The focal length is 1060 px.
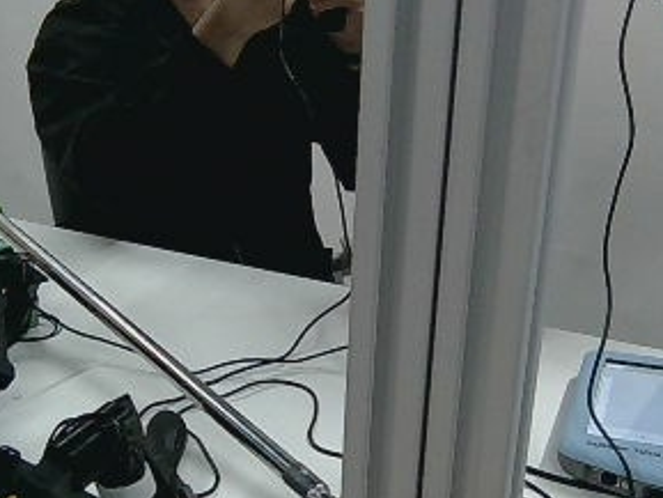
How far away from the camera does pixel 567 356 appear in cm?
104.5

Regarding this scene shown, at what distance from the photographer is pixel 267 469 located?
32.50 inches

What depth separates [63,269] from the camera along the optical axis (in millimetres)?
1028

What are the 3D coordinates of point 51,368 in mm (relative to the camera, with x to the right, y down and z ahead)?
(-263, 112, 978)

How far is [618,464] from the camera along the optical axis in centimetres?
80.1

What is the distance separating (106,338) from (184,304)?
12.8 centimetres

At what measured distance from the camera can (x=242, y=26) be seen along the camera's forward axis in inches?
47.63

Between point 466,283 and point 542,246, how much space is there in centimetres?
2.6

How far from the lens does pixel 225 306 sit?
1149 millimetres

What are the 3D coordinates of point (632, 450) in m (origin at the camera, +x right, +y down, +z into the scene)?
(0.227, 0.154, 0.817)

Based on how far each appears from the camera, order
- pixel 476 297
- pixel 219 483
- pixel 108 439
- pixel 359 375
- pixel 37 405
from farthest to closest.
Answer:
pixel 37 405
pixel 219 483
pixel 108 439
pixel 359 375
pixel 476 297

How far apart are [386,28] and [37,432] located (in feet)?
2.080

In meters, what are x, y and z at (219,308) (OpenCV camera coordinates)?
(-0.122, 0.065, 1.142)

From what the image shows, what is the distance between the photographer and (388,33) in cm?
33.3

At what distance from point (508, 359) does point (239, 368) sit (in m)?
0.669

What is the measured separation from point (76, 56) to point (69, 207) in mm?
208

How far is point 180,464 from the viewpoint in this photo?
32.58 inches

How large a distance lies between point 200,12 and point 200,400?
67.7cm

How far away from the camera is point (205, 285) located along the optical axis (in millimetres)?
1206

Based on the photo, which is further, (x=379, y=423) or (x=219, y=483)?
(x=219, y=483)

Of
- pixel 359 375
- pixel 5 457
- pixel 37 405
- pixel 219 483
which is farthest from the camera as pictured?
pixel 37 405

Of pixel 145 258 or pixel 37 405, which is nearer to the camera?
pixel 37 405
